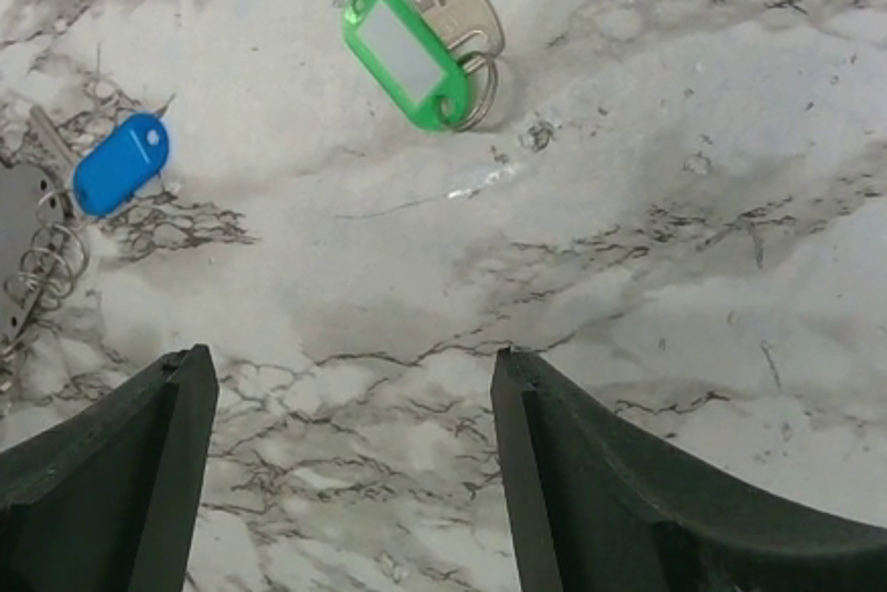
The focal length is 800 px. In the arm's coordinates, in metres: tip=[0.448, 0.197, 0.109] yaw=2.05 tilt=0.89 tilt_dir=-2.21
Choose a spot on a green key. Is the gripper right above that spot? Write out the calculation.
Green key: at (389, 37)
Spot straight below the gripper: (512, 307)
Error right in the picture ≈ -0.033 m
Error up in the picture ≈ 0.077 m
Picture right, in the arm's axes = (cos(yaw), sin(yaw)) = (cos(2.05), sin(2.05)) = (-0.461, 0.887)
Picture up, in the arm's axes = (-sin(yaw), cos(yaw)) = (-0.887, -0.461)
Move = error right * picture right + error up * picture up = -0.033 * (-0.461, 0.887) + 0.077 * (-0.887, -0.461) = (-0.053, -0.065) m
Goal = tip + move = (0.448, 0.197) + (-0.053, -0.065) = (0.395, 0.132) m
Length of the move = sqrt((-0.053)^2 + (-0.065)^2) = 0.084 m
Lined up (within 0.02 m)? 0.084 >= 0.02, so no
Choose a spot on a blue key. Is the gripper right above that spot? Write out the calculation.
Blue key: at (133, 153)
Spot straight below the gripper: (512, 307)
Error right in the picture ≈ -0.138 m
Error up in the picture ≈ 0.048 m
Picture right, in the arm's axes = (cos(yaw), sin(yaw)) = (cos(2.05), sin(2.05)) = (-0.461, 0.887)
Picture up, in the arm's axes = (-sin(yaw), cos(yaw)) = (-0.887, -0.461)
Move = error right * picture right + error up * picture up = -0.138 * (-0.461, 0.887) + 0.048 * (-0.887, -0.461) = (0.021, -0.145) m
Goal = tip + move = (0.448, 0.197) + (0.021, -0.145) = (0.469, 0.052) m
Length of the move = sqrt(0.021^2 + (-0.145)^2) = 0.147 m
Lined up (within 0.02 m)? 0.147 >= 0.02, so no
